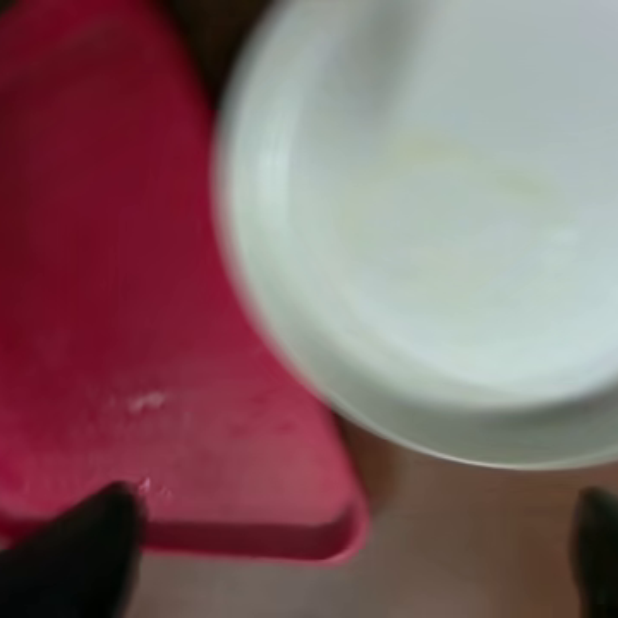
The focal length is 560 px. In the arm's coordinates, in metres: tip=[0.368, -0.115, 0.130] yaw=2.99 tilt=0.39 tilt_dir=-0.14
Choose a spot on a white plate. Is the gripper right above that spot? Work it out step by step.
White plate: pixel (536, 179)
Going straight down, the gripper lands at: (493, 259)
Error right in the picture ~ 0.012 m
Error up in the picture ~ 0.031 m
Picture right, in the arm's axes = (cos(yaw), sin(yaw)) = (cos(2.99), sin(2.99)) = (-0.989, 0.151)
Picture up, in the arm's axes = (-sin(yaw), cos(yaw)) = (-0.151, -0.989)
Move = error right * picture right + error up * picture up = 0.012 * (-0.989, 0.151) + 0.031 * (-0.151, -0.989) = (-0.017, -0.029) m
Target = tip + move = (0.368, -0.115) + (-0.017, -0.029) = (0.351, -0.144) m
Length of the move = sqrt((-0.017)**2 + (-0.029)**2) = 0.034 m
Lined up (within 0.02 m)? 0.034 >= 0.02, so no
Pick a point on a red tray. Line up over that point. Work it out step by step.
Red tray: pixel (21, 294)
Going straight down, the gripper lands at: (493, 259)
Error right in the picture ~ -0.278 m
Error up in the picture ~ -0.065 m
Picture right, in the arm's axes = (cos(yaw), sin(yaw)) = (cos(2.99), sin(2.99)) = (-0.989, 0.151)
Picture up, in the arm's axes = (-sin(yaw), cos(yaw)) = (-0.151, -0.989)
Move = error right * picture right + error up * picture up = -0.278 * (-0.989, 0.151) + (-0.065) * (-0.151, -0.989) = (0.285, 0.022) m
Target = tip + move = (0.368, -0.115) + (0.285, 0.022) = (0.653, -0.093) m
Length of the move = sqrt(0.285**2 + 0.022**2) = 0.286 m
Lined up before the move (within 0.02 m)? 0.286 >= 0.02, so no
